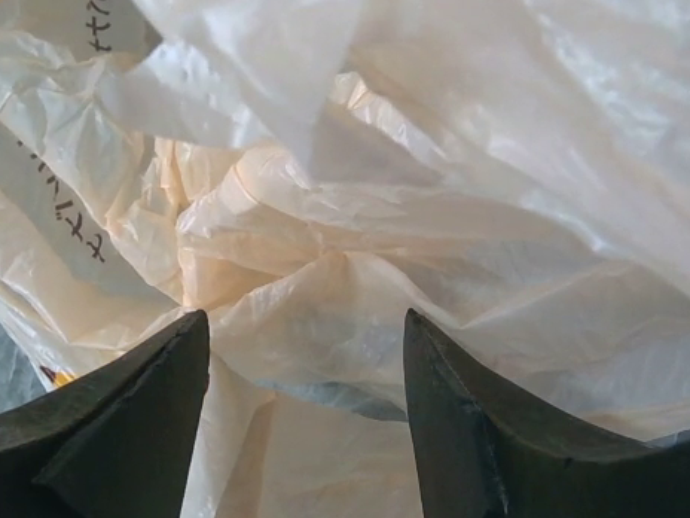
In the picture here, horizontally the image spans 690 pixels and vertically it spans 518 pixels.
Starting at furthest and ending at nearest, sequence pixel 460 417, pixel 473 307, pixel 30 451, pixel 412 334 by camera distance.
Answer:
1. pixel 473 307
2. pixel 412 334
3. pixel 460 417
4. pixel 30 451

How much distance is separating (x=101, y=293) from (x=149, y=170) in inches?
1.58

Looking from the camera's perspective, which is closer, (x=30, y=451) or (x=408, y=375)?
(x=30, y=451)

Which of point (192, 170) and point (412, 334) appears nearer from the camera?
point (412, 334)

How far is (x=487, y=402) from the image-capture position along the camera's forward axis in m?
0.090

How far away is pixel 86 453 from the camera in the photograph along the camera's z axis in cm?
7.4

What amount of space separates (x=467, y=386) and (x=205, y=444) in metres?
0.092

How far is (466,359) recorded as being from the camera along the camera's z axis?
0.112 m

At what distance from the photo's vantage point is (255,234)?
160 mm

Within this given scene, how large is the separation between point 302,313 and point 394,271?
0.028 m

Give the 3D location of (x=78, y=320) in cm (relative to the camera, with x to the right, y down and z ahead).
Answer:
(-7.8, 1.8, 16.7)

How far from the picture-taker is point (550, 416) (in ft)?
0.279

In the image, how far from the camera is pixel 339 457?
182mm

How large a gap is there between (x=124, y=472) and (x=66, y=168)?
0.108m

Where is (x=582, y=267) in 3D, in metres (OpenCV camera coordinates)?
(0.060, 0.002, 0.149)

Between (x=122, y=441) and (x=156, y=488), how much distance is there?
0.022 m

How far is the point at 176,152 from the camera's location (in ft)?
0.564

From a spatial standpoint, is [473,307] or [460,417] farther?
[473,307]

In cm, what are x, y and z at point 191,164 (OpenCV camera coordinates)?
(-4.5, -2.8, 16.9)

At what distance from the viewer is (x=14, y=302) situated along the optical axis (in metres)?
0.166

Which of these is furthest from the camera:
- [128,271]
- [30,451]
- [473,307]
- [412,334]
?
[128,271]

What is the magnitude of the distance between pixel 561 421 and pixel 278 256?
0.319 feet

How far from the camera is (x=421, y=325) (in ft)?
0.439
